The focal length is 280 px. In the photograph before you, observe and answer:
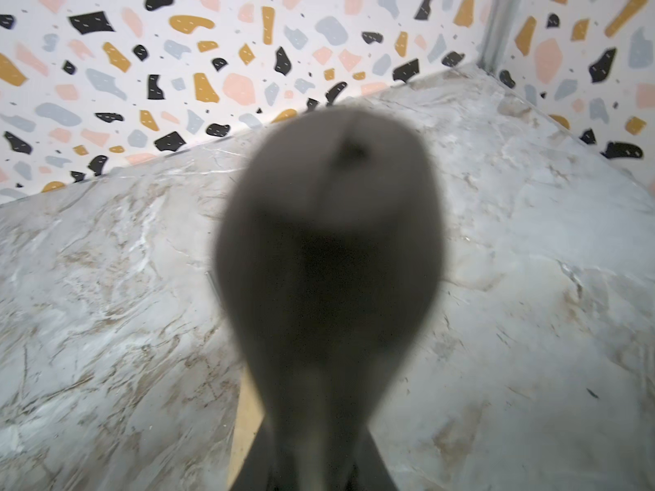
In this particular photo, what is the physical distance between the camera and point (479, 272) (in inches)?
12.29

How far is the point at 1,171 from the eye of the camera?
492 millimetres

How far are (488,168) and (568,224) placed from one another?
114 mm

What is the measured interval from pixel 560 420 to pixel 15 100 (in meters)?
0.813

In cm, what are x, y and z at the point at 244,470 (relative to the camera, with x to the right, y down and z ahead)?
(-1.9, 4.8, 6.2)

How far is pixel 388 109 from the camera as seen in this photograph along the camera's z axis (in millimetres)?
511

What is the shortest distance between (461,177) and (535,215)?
0.096 meters

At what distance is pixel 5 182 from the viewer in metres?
0.507

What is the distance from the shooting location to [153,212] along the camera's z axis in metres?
0.435

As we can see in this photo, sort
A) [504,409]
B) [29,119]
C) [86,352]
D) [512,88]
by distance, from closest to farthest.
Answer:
[504,409], [86,352], [29,119], [512,88]

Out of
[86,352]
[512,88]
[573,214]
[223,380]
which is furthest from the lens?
[512,88]

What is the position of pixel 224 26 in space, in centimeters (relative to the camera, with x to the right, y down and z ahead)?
(-16.9, -33.5, 44.1)

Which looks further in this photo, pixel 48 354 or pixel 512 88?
pixel 512 88

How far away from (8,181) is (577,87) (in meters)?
1.034

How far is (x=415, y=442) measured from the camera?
234 mm

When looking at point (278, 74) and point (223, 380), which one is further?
point (278, 74)

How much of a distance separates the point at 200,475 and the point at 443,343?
24.8 cm

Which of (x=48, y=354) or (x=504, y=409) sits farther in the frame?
(x=48, y=354)

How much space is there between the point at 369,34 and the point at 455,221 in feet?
1.235

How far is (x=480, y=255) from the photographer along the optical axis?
1.060ft

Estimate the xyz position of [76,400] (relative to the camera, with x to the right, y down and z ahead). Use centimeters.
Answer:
(-27.2, 15.6, 28.3)

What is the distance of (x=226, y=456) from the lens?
9.51 inches

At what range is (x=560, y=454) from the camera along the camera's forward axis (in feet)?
0.726
